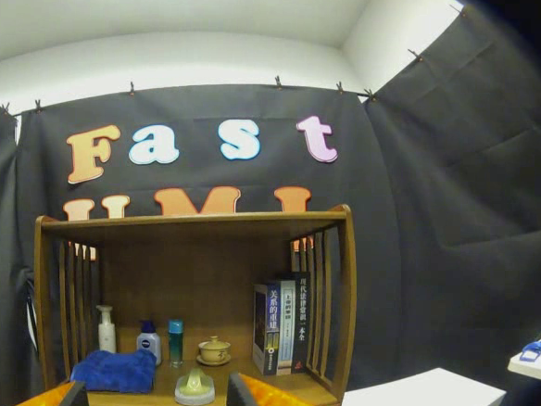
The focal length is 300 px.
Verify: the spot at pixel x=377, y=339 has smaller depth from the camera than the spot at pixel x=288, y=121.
yes

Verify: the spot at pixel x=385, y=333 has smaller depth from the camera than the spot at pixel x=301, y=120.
yes

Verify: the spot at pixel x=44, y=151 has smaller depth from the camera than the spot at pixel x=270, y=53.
yes

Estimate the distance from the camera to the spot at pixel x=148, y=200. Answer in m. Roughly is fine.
Looks like 1.3 m.

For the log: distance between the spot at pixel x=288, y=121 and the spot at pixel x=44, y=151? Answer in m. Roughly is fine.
Just about 1.3 m.

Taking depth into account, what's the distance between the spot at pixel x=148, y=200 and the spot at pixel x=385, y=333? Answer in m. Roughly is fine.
That's roughly 1.4 m.

